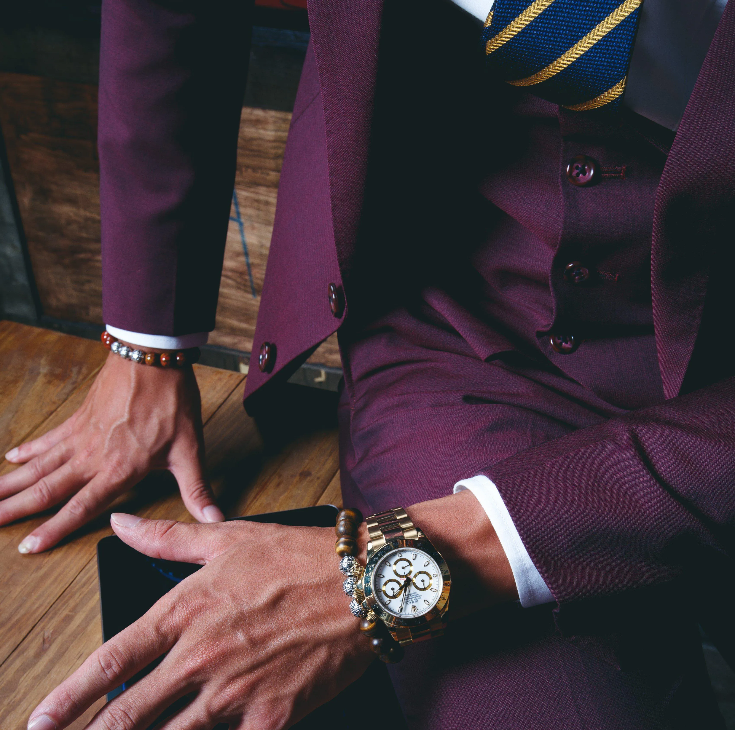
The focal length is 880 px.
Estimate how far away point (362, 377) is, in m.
0.53
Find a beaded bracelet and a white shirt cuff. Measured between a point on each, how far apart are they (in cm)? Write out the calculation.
Beaded bracelet: pixel (355, 591), depth ≈ 39.8 cm
White shirt cuff: pixel (509, 542), depth ≈ 40.8 cm
Offset in the image plane ≈ 7.4 cm
Depth offset = 40.8 - 39.8 = 1.0 cm
Distance = √(offset in the image plane² + depth offset²) = √(7.4² + 1.0²) = 7.5 cm
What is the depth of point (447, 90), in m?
0.47
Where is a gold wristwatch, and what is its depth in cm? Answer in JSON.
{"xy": [403, 578], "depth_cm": 39.5}
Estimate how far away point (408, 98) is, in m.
0.47
